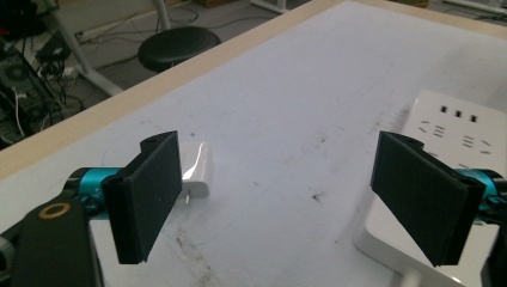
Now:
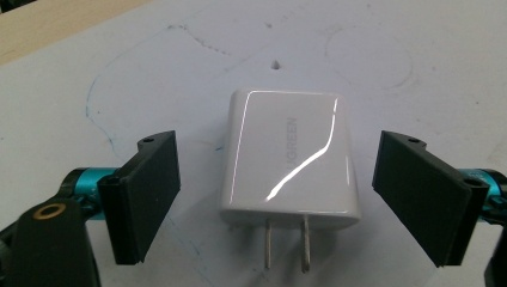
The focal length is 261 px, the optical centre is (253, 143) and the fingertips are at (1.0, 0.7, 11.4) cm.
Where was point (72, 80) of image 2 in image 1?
[94, 152]
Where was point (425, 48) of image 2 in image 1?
[266, 118]
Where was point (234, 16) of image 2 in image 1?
[174, 113]
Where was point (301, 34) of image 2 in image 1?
[207, 118]
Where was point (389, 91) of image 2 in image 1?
[244, 139]
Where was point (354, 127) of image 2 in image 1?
[225, 157]
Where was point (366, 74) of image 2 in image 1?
[235, 133]
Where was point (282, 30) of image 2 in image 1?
[197, 118]
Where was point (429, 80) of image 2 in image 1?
[265, 132]
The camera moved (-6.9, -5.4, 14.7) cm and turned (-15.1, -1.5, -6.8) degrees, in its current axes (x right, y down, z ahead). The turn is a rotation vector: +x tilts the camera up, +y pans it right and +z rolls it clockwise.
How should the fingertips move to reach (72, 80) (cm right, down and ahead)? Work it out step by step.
In image 1: (94, 152)
Lens distortion: small
Corrected for the turn = (94, 152) rotated by (15.1, 1.5, 6.8) degrees = (102, 64)
Disparity in x = 102 - 72 = 30 px
Pixels from centre = 102 - 253 = -151 px
Depth = (focal length * move right - pixels from centre * move ahead) / disparity = (261 * (-6.9) - (-151) * 14.7) / 30 = (-1800.9 - (-2219.7)) / 30 = 418.8 / 30 = 14.0 cm
Right of the camera ≈ -9.9 cm
Down from the camera ≈ -3.4 cm
From the fingertips = (right, down, depth) - fingertips = (-9.9, -3.4, 14.0) - (1.0, 0.7, 11.4) = (-10.9, -4.1, 2.6) cm
Is that point where the fingertips would close? no
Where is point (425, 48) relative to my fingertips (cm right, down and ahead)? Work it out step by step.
In image 1: (266, 118)
Lens distortion: small
Corrected for the turn = (266, 118) rotated by (15.1, 1.5, 6.8) degrees = (281, 47)
Disparity in x = 281 - 425 = -144 px
Pixels from centre = 281 - 253 = 28 px
Depth = (focal length * move right - pixels from centre * move ahead) / disparity = (261 * (-6.9) - 28 * 14.7) / (-144) = (-1800.9 - 411.6) / (-144) = -2212.5 / (-144) = 15.4 cm
Right of the camera ≈ 10.3 cm
Down from the camera ≈ -5.7 cm
From the fingertips = (right, down, depth) - fingertips = (10.3, -5.7, 15.4) - (1.0, 0.7, 11.4) = (9.3, -6.4, 4.0) cm
Is that point where the fingertips would close? no
